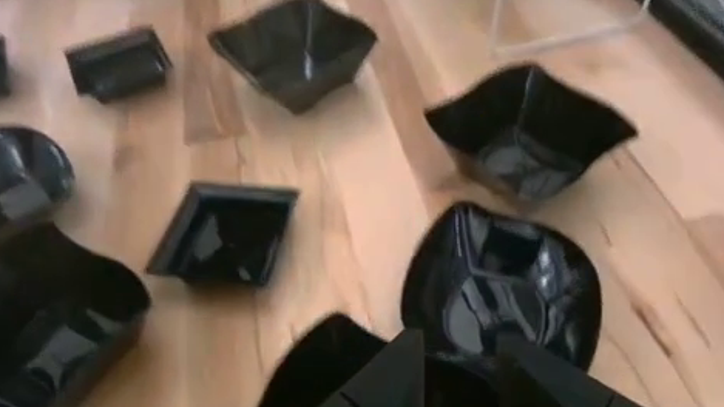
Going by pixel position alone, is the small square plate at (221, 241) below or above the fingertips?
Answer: above
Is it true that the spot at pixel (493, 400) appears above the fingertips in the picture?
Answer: no
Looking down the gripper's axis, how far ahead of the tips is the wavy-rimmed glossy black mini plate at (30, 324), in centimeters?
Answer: 12 centimeters
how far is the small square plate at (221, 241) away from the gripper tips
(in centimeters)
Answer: 19 centimeters
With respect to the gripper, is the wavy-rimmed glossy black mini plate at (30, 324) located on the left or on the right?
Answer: left
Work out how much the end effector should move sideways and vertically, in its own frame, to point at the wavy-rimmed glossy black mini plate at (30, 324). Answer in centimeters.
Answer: left: 19 centimeters / down: 6 centimeters
